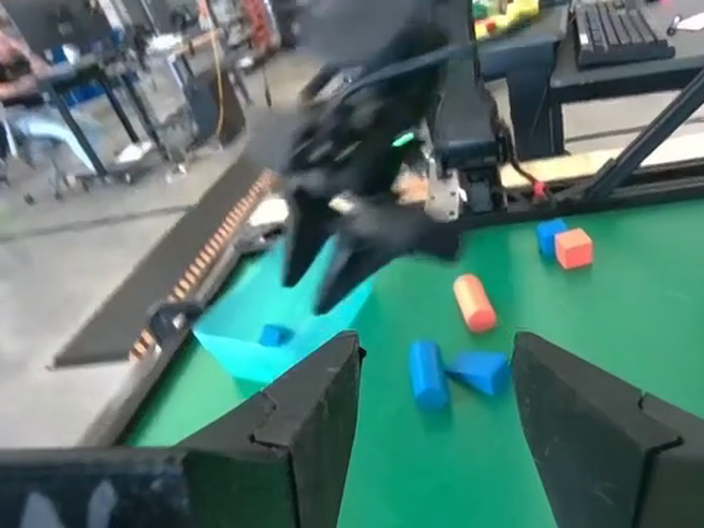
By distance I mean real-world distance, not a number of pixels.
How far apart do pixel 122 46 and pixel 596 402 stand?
452.1cm

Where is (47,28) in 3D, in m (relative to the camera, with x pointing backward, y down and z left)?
(-3.468, -1.626, 2.089)

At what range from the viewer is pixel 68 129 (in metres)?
3.80

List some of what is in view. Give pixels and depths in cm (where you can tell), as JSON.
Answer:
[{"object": "teal bin", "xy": [238, 352], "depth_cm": 47.3}, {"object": "blue block", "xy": [273, 336]}]

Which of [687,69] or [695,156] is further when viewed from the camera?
[687,69]

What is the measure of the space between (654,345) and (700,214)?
21.8cm

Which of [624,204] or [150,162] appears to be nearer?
[624,204]

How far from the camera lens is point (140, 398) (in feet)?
1.71

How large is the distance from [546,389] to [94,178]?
4.76 m

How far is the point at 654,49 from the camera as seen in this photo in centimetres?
74.8

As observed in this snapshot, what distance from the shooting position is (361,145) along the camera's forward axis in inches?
11.80

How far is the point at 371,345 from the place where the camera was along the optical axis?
1.625 ft

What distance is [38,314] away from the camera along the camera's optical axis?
2.64 m

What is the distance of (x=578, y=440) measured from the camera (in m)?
0.07

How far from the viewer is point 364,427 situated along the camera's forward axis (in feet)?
1.36

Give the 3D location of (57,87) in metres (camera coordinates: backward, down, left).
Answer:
(-3.648, -1.287, 2.130)

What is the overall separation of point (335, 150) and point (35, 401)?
2262 millimetres

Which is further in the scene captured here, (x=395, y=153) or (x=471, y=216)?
(x=471, y=216)
